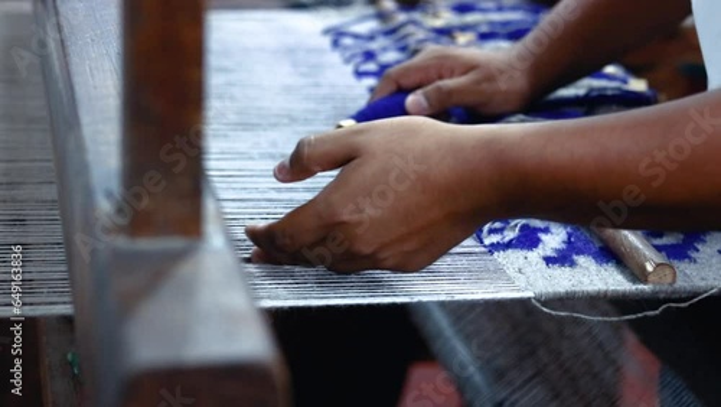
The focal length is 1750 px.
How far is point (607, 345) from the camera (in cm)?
155.0
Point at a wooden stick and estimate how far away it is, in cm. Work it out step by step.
Position in the image: (638, 256)
Edges: (591, 228), (675, 282)
Apparent size = sqrt((675 - 591)^2 + (282 - 228)^2) = 100 px
Actual size ≈ 7.0 cm
Depth = focal length * actual size / apparent size = 1750 * 7.0 / 100 = 122.5 cm
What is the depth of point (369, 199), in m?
1.14
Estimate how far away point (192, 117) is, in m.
0.91
